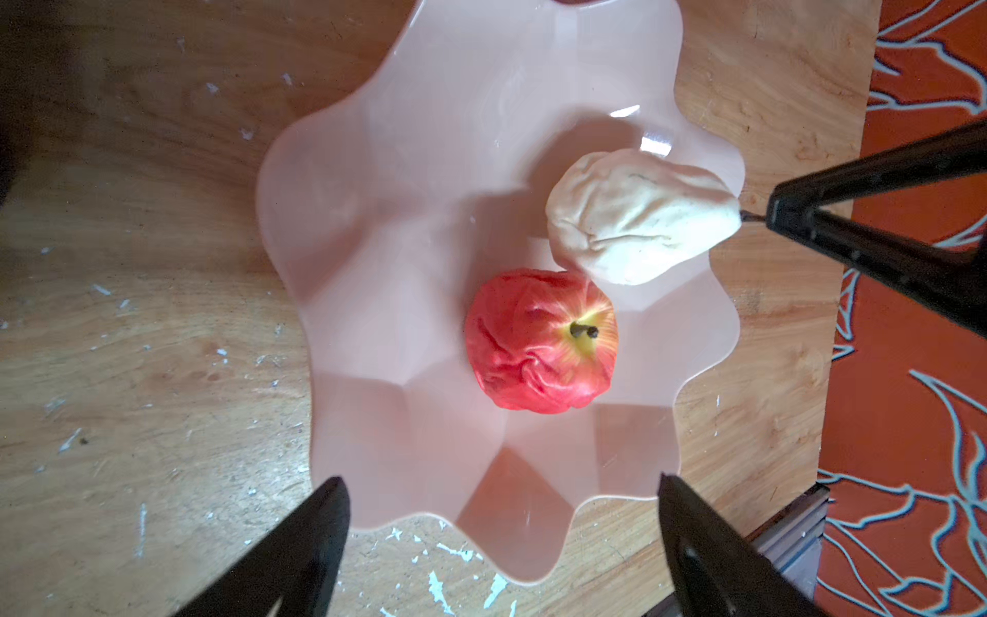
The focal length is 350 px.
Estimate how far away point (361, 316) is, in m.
0.139
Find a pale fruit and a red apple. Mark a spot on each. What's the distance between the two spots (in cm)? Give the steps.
Pale fruit: pixel (636, 214), depth ≈ 15.6 cm
Red apple: pixel (538, 343), depth ≈ 14.1 cm
Gap in the image plane ≈ 6.9 cm
Depth gap = 15.6 − 14.1 = 1.5 cm
Straight-line distance = √(gap in the image plane² + depth gap²) = √(6.9² + 1.5²) = 7.1 cm
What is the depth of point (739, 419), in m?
0.381
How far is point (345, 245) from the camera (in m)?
0.127
